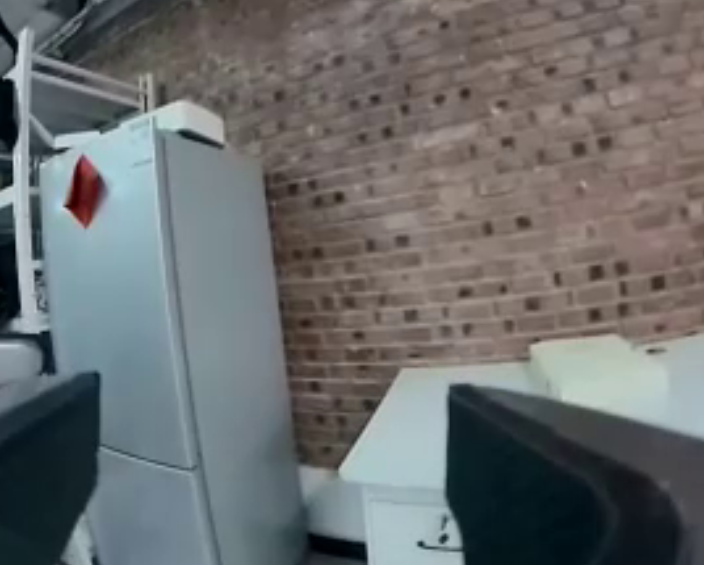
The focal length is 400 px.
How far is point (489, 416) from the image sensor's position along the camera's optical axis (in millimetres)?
80

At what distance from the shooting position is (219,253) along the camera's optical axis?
1.038 m

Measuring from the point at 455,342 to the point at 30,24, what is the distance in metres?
2.509

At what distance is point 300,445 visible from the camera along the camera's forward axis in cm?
148.6

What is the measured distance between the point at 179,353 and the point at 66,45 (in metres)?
2.096

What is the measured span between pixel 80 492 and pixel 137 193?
89.3 centimetres

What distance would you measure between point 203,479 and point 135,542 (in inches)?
14.86

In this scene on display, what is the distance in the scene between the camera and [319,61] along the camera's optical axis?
1.256m

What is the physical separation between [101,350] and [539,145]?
1358 millimetres

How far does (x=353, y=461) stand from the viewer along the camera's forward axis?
0.793 meters

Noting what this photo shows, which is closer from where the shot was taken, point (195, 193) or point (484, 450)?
point (484, 450)

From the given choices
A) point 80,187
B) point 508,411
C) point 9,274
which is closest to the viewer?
point 508,411

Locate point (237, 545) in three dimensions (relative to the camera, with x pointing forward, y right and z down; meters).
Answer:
(1.032, -0.282, 0.754)

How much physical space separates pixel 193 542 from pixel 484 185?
1258 millimetres

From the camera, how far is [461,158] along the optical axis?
117.9cm

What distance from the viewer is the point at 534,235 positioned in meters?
1.154

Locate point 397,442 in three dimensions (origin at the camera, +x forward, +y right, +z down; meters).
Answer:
(0.857, 0.102, 0.339)

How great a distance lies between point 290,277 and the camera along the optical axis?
140.0 cm

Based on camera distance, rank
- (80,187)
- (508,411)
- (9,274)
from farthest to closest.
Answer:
(9,274), (80,187), (508,411)

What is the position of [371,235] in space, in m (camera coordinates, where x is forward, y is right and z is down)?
(1.293, 0.066, -0.150)

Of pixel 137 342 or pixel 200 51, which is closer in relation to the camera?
pixel 137 342

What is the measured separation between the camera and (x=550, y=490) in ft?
0.204

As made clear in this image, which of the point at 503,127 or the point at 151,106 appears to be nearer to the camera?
the point at 503,127
